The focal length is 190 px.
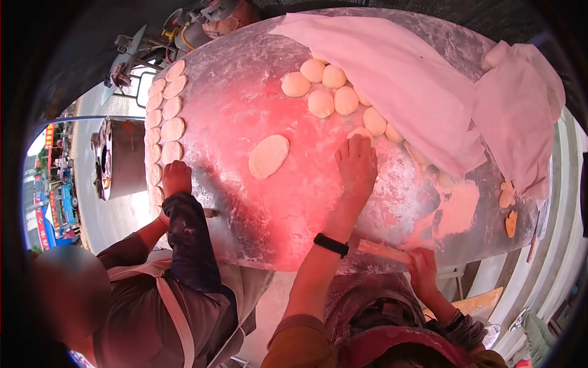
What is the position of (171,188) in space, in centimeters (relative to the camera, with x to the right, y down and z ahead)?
(-38.4, -1.9, 41.4)

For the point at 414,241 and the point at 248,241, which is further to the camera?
the point at 248,241

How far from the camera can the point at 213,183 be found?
0.525 meters

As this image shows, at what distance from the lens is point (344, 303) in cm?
49.5

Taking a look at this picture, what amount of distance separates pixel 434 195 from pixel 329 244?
0.302m

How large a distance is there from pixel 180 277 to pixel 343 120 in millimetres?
507

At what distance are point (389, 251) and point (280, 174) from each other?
0.323m

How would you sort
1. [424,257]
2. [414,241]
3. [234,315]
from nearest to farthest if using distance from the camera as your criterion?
[424,257] < [414,241] < [234,315]

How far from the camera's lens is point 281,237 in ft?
1.623

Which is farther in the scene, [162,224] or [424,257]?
[162,224]

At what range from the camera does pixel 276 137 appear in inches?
17.66

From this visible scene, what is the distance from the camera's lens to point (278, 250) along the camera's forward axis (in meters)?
0.502

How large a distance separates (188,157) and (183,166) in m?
0.097

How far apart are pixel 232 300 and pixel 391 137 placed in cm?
65.0

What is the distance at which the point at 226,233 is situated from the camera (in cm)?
53.5

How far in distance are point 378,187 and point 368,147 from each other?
0.405ft

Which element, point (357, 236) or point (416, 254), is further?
point (357, 236)

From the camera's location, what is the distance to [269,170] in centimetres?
47.2

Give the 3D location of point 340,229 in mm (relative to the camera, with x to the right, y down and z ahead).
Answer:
(57, 66, 357)

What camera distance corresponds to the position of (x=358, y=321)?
387mm

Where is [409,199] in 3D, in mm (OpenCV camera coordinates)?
(245, 12, 423)

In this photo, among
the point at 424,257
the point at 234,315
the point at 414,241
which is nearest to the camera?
the point at 424,257

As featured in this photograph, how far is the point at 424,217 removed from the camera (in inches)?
16.43
